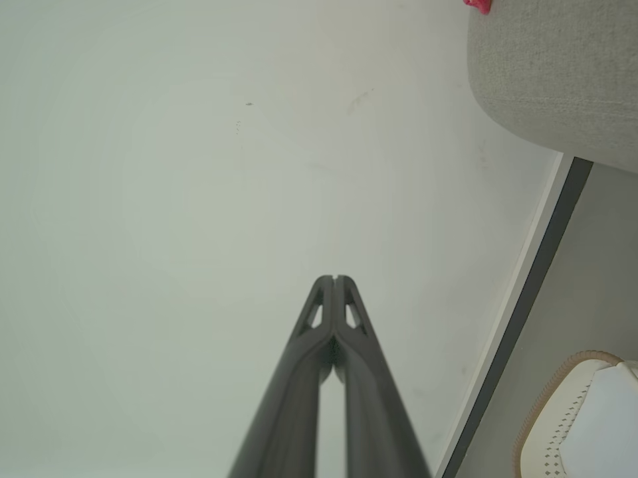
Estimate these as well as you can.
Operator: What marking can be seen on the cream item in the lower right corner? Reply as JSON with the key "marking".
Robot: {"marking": "rows of small holes"}
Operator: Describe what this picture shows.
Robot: A two-fingered gripper points across a plain pale surface, with a grey fabric-covered object at the upper right and a cream object with small holes and a tan edge at the lower right.
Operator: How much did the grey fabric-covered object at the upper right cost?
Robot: Can't tell from the photo.
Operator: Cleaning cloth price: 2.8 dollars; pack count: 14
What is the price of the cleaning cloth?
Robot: The cleaning cloth costs 2.8 dollars.
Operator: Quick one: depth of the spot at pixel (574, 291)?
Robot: 55.6 cm
